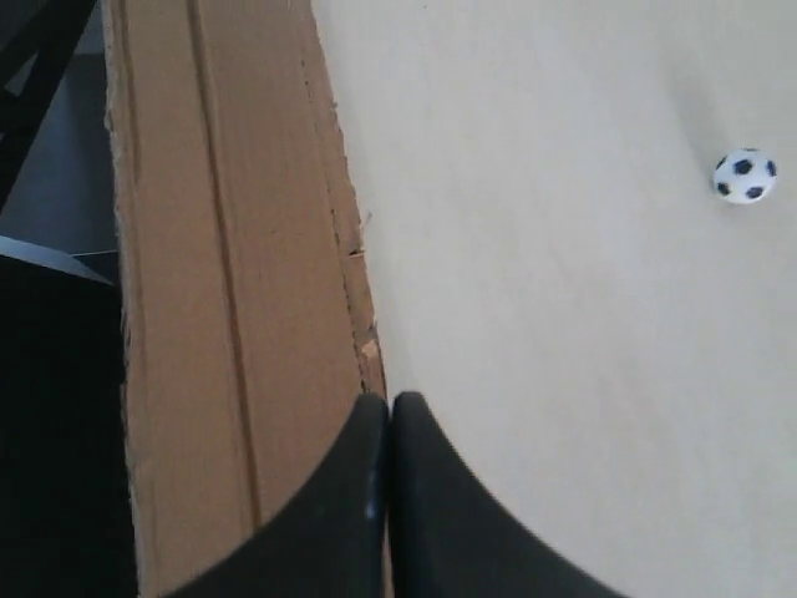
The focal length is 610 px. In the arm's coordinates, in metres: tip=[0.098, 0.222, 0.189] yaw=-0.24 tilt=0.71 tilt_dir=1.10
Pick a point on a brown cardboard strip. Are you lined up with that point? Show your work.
Brown cardboard strip: at (231, 287)
Where the gripper would land if it went straight down: (306, 465)
Gap right in the picture ≈ -0.044 m
Gap up in the picture ≈ 0.085 m
Picture right, in the arm's axes = (cos(yaw), sin(yaw)) = (cos(-0.24), sin(-0.24)) = (0.971, -0.238)
Picture up, in the arm's axes = (-sin(yaw), cos(yaw)) = (0.238, 0.971)
Move = gap right × picture right + gap up × picture up = -0.044 × (0.971, -0.238) + 0.085 × (0.238, 0.971) = (-0.022, 0.093) m
Target = tip + move = (0.098, 0.222) + (-0.022, 0.093) = (0.076, 0.315) m
Length of the move = √((-0.022)² + 0.093²) = 0.096 m
Lined up (within 0.02 m)? 0.096 ≥ 0.02, so no
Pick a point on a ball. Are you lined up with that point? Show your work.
Ball: at (746, 175)
Where the gripper would land if it went straight down: (306, 465)
Gap right in the picture ≈ 0.290 m
Gap up in the picture ≈ 0.200 m
Picture right, in the arm's axes = (cos(yaw), sin(yaw)) = (cos(-0.24), sin(-0.24)) = (0.971, -0.238)
Picture up, in the arm's axes = (-sin(yaw), cos(yaw)) = (0.238, 0.971)
Move = gap right × picture right + gap up × picture up = 0.290 × (0.971, -0.238) + 0.200 × (0.238, 0.971) = (0.329, 0.125) m
Target = tip + move = (0.098, 0.222) + (0.329, 0.125) = (0.427, 0.347) m
Length of the move = √(0.329² + 0.125²) = 0.352 m
Lined up (within 0.02 m)? 0.352 ≥ 0.02, so no
